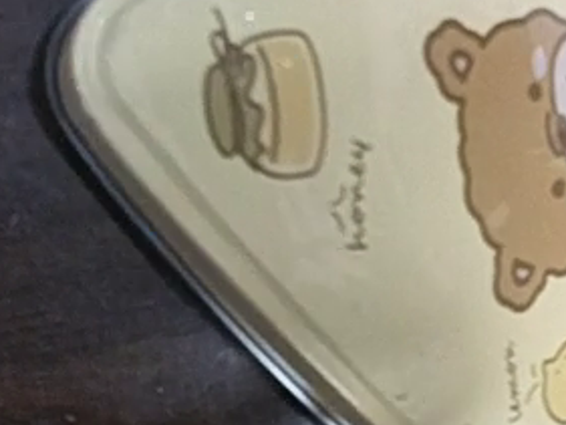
Input: Estimate how far from the lens point x=456, y=361 is.
(A) 10.9 cm
(B) 6.0 cm
Output: (A) 10.9 cm
Input: I'm checking: point x=238, y=335 further than 25 cm from the camera?
(A) Yes
(B) No
Output: (B) No
Input: Tell me the distance from the viewpoint to point x=212, y=236.
(A) 15.1 cm
(B) 5.2 cm
(C) 8.9 cm
Output: (C) 8.9 cm
Input: Give me the depth of point x=236, y=39.
(A) 8.7 cm
(B) 15.0 cm
(C) 44.1 cm
(D) 25.7 cm
Output: (A) 8.7 cm
Input: Not the pixel distance, the real one: how far is point x=456, y=361 from point x=11, y=387?
(A) 3.9 cm
(B) 2.2 cm
(C) 12.7 cm
(D) 7.1 cm
Output: (D) 7.1 cm
Input: Report the depth value at point x=556, y=55.
(A) 17.1 cm
(B) 7.6 cm
(C) 11.4 cm
Output: (C) 11.4 cm
